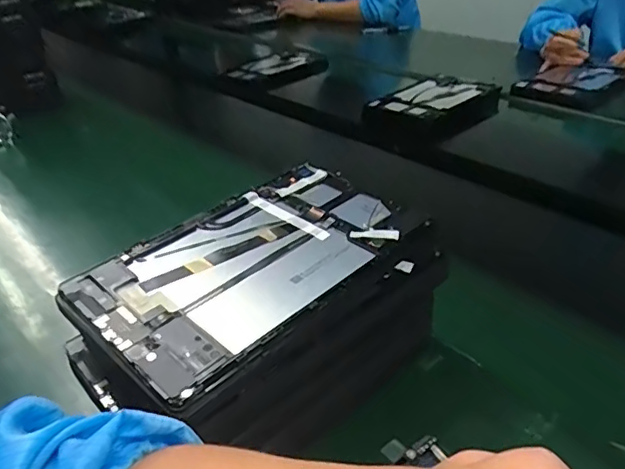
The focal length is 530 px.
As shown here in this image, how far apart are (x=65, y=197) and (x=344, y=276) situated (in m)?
0.697

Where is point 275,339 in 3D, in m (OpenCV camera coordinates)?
(-0.022, 0.062, 0.311)

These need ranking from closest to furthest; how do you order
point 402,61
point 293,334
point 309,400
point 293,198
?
point 293,334 → point 309,400 → point 293,198 → point 402,61

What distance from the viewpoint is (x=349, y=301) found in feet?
1.145

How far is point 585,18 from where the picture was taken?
1286 millimetres

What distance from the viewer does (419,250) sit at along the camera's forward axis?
39.3cm

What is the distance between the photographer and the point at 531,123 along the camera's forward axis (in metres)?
1.413

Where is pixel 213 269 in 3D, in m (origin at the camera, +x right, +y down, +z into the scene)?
(-0.069, 0.024, 0.366)

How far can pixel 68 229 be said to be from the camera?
923 millimetres

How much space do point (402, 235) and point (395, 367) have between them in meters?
0.115

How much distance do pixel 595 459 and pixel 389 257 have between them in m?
0.201

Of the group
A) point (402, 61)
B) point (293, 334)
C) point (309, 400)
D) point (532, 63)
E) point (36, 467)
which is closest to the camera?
point (36, 467)

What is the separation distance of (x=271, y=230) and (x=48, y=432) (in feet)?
0.743

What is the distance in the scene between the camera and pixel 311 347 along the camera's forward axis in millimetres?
329

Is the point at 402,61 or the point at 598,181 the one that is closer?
the point at 598,181

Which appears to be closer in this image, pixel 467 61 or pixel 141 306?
pixel 141 306

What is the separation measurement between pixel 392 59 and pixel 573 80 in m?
0.809

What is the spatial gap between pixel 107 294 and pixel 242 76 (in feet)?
3.099

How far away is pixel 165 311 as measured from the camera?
0.330 meters

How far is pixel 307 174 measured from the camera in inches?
18.67

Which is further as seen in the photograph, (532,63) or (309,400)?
(532,63)

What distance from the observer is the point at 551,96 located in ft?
3.448

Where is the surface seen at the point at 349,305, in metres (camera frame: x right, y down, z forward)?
(0.024, 0.047, 0.348)
